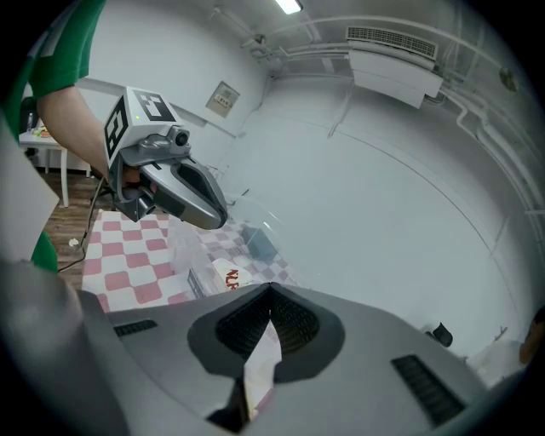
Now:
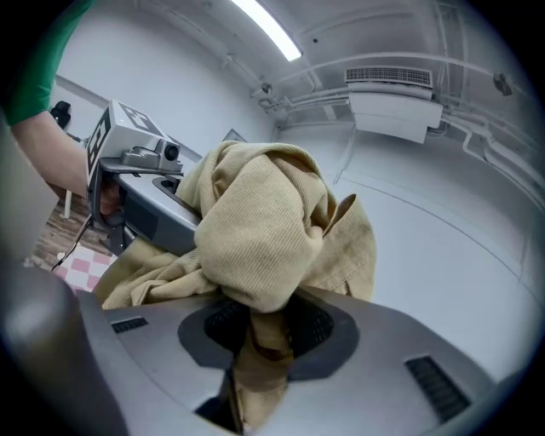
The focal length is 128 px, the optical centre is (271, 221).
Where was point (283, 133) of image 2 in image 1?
[277, 82]
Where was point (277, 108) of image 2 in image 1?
[270, 58]
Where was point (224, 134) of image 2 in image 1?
[214, 88]
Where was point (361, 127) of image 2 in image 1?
[359, 83]
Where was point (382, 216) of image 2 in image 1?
[372, 169]
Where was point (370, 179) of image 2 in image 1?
[363, 134]
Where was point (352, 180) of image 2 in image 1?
[347, 134]
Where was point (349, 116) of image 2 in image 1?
[348, 71]
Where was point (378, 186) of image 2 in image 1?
[371, 141]
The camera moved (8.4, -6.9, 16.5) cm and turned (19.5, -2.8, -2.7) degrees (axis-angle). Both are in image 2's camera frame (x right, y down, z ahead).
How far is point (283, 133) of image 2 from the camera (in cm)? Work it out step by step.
Same point in image 1: (277, 82)
Lens distortion: too large to triangulate
Depth ≈ 253.5 cm
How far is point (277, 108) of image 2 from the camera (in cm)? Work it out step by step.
Same point in image 1: (270, 58)
Lens distortion: too large to triangulate
Depth ≈ 201.3 cm
